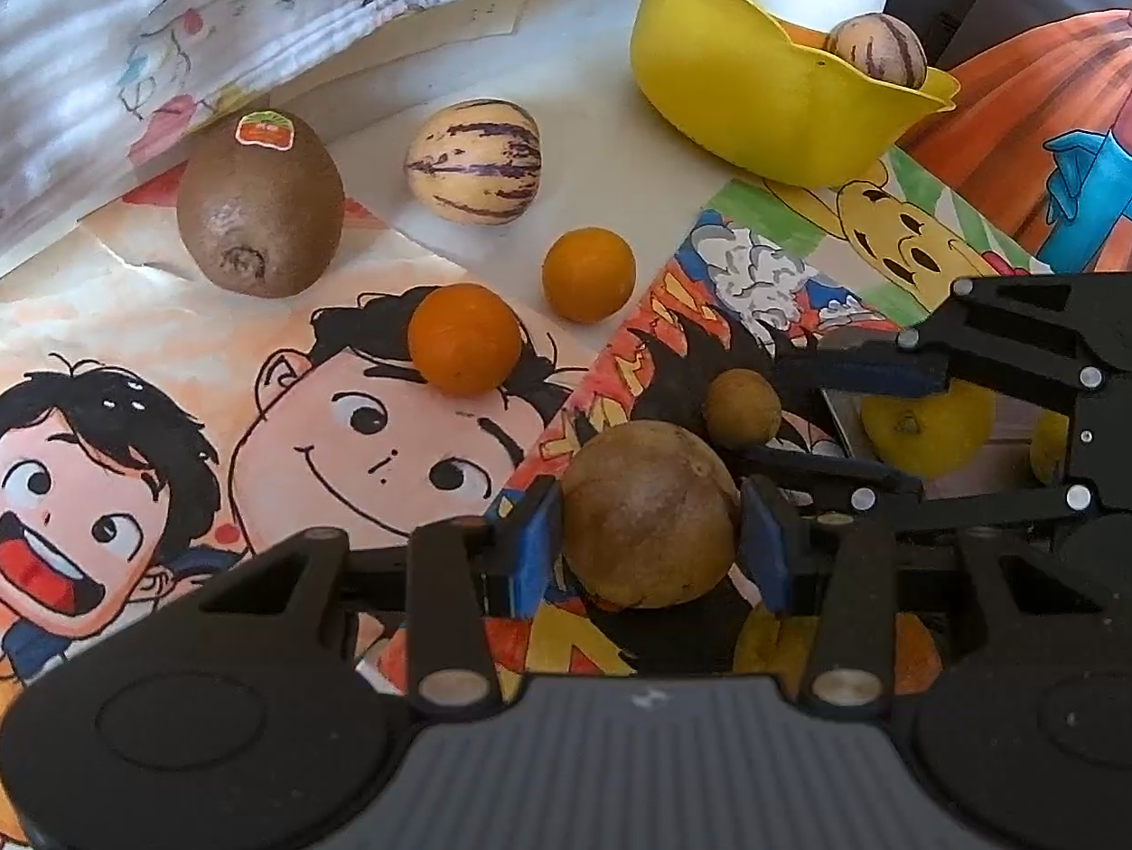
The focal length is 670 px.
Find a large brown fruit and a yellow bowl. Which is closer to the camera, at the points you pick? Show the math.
Large brown fruit: pixel (650, 517), depth: about 14.1 cm
Yellow bowl: pixel (772, 110), depth: about 32.4 cm
Compare the depths: 14.1 < 32.4
Answer: large brown fruit
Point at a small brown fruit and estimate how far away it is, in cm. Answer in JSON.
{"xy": [741, 409], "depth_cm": 21.2}
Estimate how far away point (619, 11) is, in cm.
43.5
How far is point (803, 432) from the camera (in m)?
0.248
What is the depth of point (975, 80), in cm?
64.0
